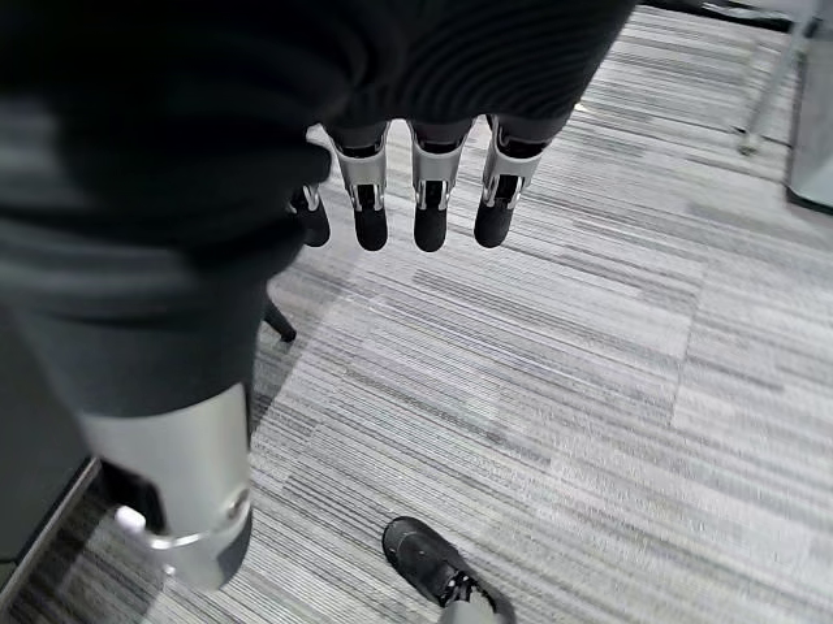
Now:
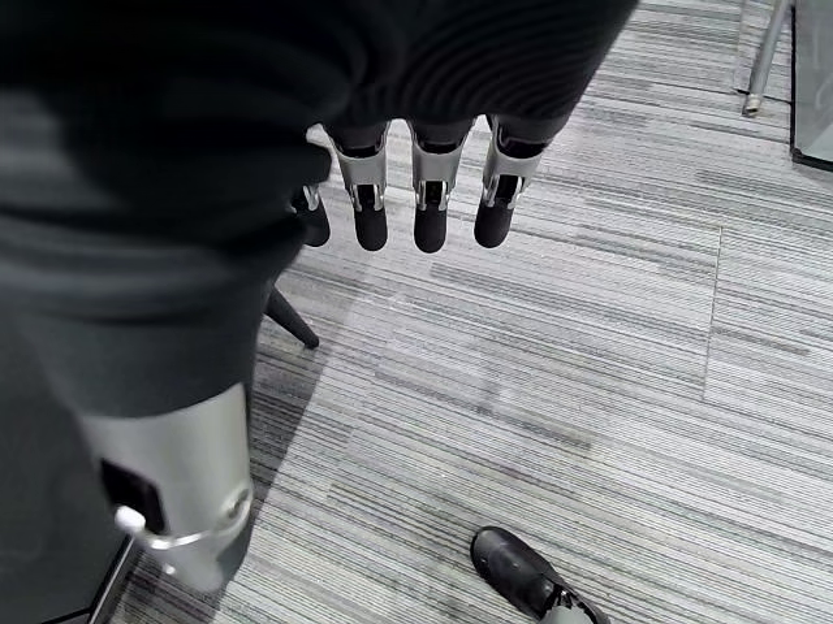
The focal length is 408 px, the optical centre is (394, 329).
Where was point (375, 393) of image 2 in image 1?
[344, 390]
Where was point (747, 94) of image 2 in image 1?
[746, 133]
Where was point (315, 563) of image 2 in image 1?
[262, 553]
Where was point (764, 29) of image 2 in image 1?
[770, 73]
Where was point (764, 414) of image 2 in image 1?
[731, 446]
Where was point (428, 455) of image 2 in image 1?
[388, 456]
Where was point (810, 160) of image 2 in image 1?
[803, 201]
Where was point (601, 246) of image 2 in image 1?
[584, 267]
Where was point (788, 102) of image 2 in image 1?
[787, 144]
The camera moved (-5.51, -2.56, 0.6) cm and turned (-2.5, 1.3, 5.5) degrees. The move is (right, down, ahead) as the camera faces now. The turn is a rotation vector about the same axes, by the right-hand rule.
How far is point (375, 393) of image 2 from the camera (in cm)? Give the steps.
Same point in image 1: (344, 390)
Lens distortion: small
With the camera's turn undone = (344, 390) rotated by (2.5, -1.3, -5.5) degrees = (340, 377)
Disparity in x = 340 - 375 = -35 px
Pixels from centre = 340 - 394 = -54 px
Depth = (focal length * move right - pixels from centre * move ahead) / disparity = (408 * (-5.51) - (-54) * 0.6) / (-35) = (-2248.08 - (-32.4)) / (-35) = -2215.68 / (-35) = 63.3 cm
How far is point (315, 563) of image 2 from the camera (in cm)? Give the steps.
Same point in image 1: (262, 553)
Lens distortion: small
With the camera's turn undone = (262, 553) rotated by (2.5, -1.3, -5.5) degrees = (276, 544)
Disparity in x = 276 - 315 = -39 px
Pixels from centre = 276 - 394 = -118 px
Depth = (focal length * move right - pixels from centre * move ahead) / disparity = (408 * (-5.51) - (-118) * 0.6) / (-39) = (-2248.08 - (-70.8)) / (-39) = -2177.28 / (-39) = 55.8 cm
